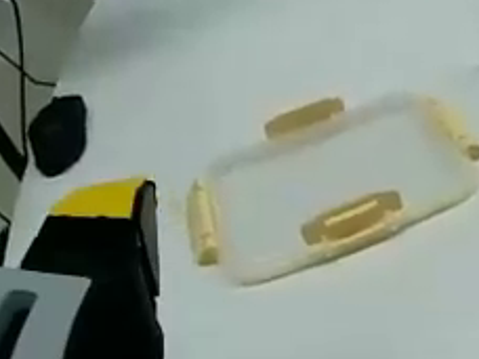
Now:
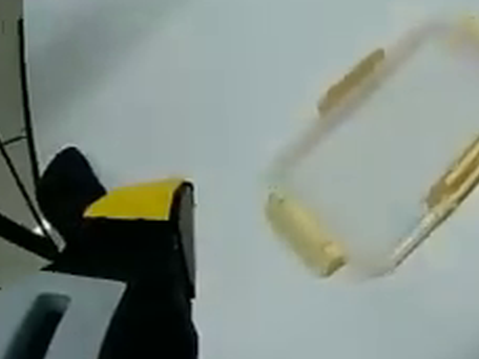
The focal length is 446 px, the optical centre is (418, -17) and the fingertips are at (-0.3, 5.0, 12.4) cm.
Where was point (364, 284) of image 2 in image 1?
[229, 288]
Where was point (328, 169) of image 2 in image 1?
[254, 183]
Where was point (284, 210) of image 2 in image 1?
[196, 196]
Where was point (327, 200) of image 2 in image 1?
[238, 208]
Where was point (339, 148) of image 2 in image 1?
[273, 170]
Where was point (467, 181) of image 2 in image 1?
[358, 235]
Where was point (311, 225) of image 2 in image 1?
[208, 217]
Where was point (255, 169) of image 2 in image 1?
[199, 162]
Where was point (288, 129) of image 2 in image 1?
[241, 141]
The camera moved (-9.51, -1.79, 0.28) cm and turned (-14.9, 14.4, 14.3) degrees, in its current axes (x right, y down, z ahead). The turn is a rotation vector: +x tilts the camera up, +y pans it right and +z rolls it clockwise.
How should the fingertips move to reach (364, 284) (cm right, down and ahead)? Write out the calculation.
Same point in image 1: (229, 288)
Lens distortion: too large to triangulate
Estimated depth ≈ 21.2 cm
Right of the camera ≈ -3.1 cm
Down from the camera ≈ 17.3 cm
From the fingertips = (right, down, depth) - fingertips = (-3.1, 17.3, 21.2) - (-0.3, 5.0, 12.4) = (-2.8, 12.3, 8.8) cm
Between the fingers? no
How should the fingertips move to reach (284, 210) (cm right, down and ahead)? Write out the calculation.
Same point in image 1: (196, 196)
Lens distortion: too large to triangulate
Estimated depth ≈ 24.1 cm
Right of the camera ≈ -8.3 cm
Down from the camera ≈ 14.1 cm
From the fingertips = (right, down, depth) - fingertips = (-8.3, 14.1, 24.1) - (-0.3, 5.0, 12.4) = (-8.0, 9.1, 11.7) cm
Between the fingers? no
